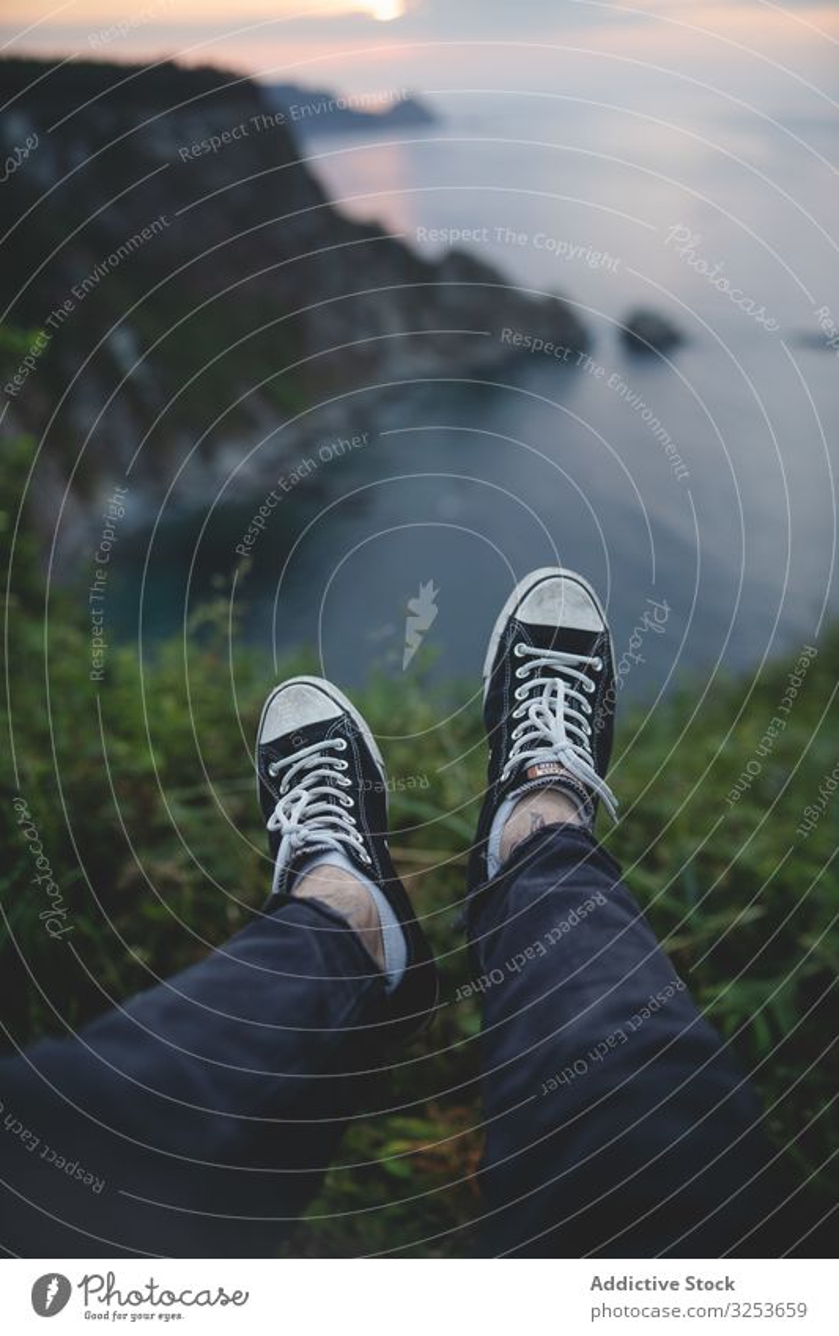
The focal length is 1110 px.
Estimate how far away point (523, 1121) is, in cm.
58.3
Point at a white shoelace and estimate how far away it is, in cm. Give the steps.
Position in the image: (556, 718)
Edge pixels: (539, 649), (613, 820)
Size in the image = √((613 - 539)² + (820 - 649)²) = 186 px
Actual size ≈ 12.7 cm
Depth = focal length × actual size / size in the image = 1110 × 12.7 / 186 = 75.8 cm
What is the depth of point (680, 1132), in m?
0.55
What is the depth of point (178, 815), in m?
0.80
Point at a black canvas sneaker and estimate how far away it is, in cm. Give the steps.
Position in the image: (336, 815)
Edge pixels: (282, 683), (421, 1026)
Size in the image = √((421 - 282)² + (1026 - 683)²) = 370 px
Actual size ≈ 25.2 cm
Depth = focal length × actual size / size in the image = 1110 × 25.2 / 370 = 75.6 cm
